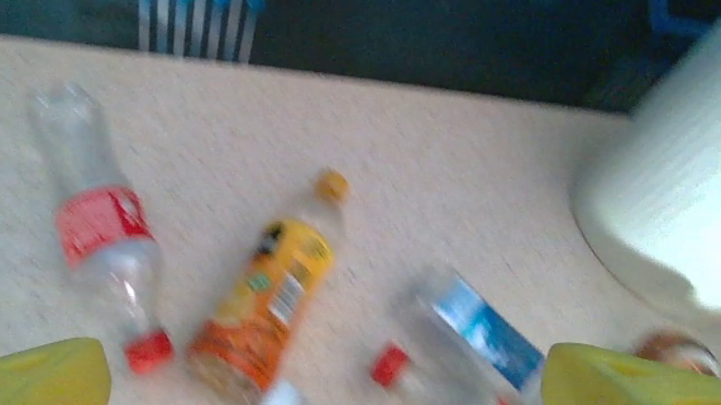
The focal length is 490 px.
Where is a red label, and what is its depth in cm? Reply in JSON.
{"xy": [101, 218], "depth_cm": 34.7}
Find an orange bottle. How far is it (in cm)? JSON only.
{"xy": [238, 346], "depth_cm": 31.5}
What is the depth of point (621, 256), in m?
0.511
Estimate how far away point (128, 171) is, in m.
0.446
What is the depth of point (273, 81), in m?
0.574
